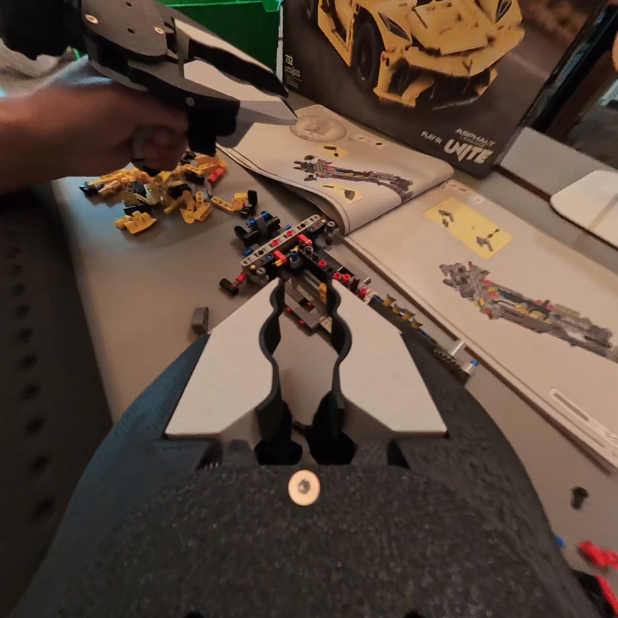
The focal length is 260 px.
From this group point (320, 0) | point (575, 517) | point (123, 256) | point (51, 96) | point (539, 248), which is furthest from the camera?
point (320, 0)

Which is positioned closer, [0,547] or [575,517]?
[0,547]

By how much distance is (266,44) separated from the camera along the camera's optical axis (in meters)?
0.413

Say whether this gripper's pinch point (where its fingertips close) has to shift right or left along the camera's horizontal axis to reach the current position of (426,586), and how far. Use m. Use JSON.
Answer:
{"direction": "right", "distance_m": 0.018}

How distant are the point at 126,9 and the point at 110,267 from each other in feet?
0.598

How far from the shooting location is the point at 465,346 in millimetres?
190

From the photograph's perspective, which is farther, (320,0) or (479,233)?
(320,0)

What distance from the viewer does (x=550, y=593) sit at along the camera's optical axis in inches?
1.60

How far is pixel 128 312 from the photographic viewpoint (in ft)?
0.676

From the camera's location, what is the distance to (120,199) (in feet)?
0.916

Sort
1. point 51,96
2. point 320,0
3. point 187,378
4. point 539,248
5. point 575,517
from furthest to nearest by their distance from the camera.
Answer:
point 320,0
point 539,248
point 51,96
point 575,517
point 187,378

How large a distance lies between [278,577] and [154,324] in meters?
0.202

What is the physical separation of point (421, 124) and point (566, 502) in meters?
0.418

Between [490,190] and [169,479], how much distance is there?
426 mm

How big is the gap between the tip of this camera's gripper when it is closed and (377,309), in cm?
6.6

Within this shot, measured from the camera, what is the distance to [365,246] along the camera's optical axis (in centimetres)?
25.9

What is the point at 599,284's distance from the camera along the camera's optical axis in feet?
0.829

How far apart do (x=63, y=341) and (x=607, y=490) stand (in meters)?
0.361

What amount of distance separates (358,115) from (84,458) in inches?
19.86

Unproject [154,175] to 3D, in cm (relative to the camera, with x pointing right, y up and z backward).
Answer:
(-15.9, 13.8, -26.7)

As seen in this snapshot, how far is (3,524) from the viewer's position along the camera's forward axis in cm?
11.9

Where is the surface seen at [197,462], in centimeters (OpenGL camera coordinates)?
(-2.5, -3.4, -5.7)

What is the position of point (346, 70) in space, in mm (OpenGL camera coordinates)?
(55, 349, -380)

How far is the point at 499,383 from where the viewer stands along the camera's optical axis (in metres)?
0.195

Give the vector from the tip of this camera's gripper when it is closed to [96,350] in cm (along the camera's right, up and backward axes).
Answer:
(-15.3, -4.5, -3.6)

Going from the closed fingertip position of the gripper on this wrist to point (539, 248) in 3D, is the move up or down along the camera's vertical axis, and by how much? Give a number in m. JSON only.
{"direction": "up", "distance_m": 0.048}

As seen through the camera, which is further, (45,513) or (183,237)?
(183,237)
